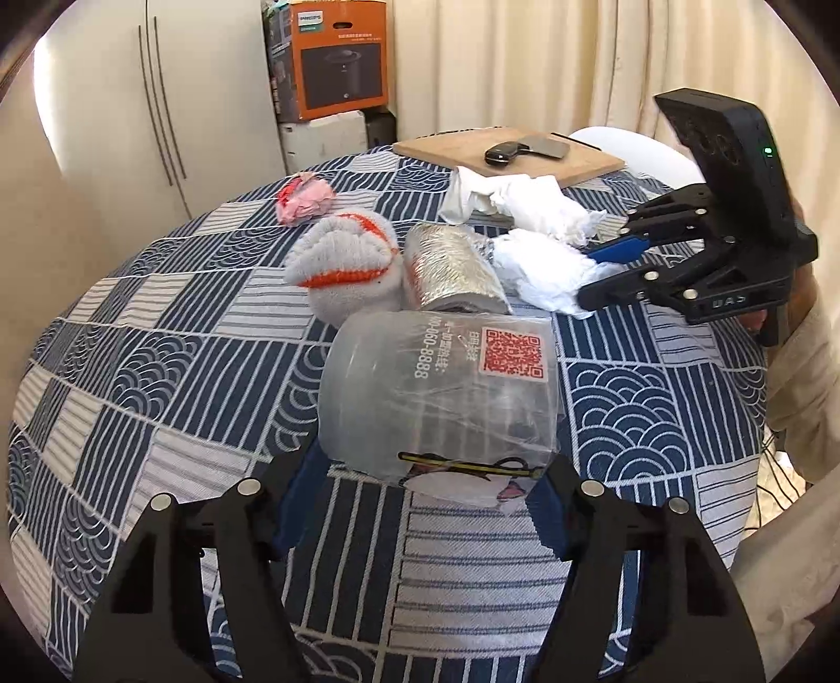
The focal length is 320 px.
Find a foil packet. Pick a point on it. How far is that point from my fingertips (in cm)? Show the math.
Where the fingertips would meet: pixel (419, 427), depth ≈ 13.1 cm
Foil packet: pixel (452, 273), depth ≈ 13.9 cm
Forward = object depth − fingertip depth = 13.9 − 13.1 = 0.8 cm
Right of the fingertips ≈ 1.4 cm
Down from the fingertips ≈ -6.5 cm
Distance = √(forward² + right² + down²) = √(0.8² + 1.4² + (-6.5)²) = 6.7 cm
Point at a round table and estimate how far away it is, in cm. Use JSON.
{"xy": [158, 368], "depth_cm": 17.0}
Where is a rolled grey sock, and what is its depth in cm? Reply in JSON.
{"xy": [347, 268], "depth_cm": 14.2}
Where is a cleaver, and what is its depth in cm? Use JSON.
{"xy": [525, 150], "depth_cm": 38.6}
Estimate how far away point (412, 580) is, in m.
0.100
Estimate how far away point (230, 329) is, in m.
0.193
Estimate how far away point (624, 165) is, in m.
0.453
